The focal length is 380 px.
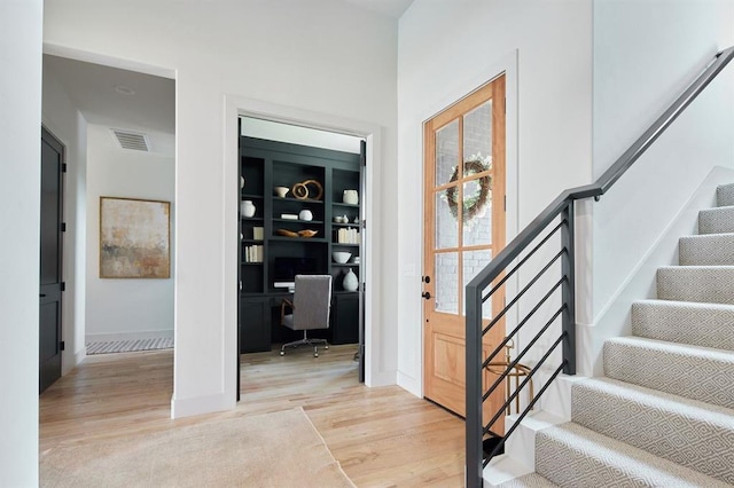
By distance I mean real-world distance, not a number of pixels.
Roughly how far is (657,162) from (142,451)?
3398mm

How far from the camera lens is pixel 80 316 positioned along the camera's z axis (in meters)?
4.41

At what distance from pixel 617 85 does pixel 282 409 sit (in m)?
2.98

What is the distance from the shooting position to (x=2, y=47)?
1.12 meters

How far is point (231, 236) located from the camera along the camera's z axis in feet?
9.54

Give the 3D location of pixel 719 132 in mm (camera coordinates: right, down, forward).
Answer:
(2290, -726, 2459)

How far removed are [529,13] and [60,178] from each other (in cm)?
447

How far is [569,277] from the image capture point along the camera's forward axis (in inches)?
73.0

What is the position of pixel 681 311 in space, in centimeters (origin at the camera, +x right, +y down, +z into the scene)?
(150, 32, 180)

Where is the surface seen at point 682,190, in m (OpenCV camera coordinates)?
(1.88, -0.32, 2.26)

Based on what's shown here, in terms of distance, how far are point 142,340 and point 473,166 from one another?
212 inches

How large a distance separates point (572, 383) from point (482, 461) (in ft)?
1.83

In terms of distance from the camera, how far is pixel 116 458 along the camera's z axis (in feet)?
7.00

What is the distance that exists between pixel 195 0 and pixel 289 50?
2.47ft

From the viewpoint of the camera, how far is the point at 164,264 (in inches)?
232

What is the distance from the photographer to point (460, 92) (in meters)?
2.78

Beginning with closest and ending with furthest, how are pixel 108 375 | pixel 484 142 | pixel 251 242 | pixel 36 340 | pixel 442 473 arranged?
1. pixel 36 340
2. pixel 442 473
3. pixel 484 142
4. pixel 108 375
5. pixel 251 242

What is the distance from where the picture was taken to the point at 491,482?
159 centimetres

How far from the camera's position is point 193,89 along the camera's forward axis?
2.83m

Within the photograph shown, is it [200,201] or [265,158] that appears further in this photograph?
[265,158]

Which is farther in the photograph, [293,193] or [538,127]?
[293,193]

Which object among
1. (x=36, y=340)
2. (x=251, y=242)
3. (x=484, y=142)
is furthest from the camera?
(x=251, y=242)

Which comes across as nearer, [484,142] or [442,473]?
[442,473]
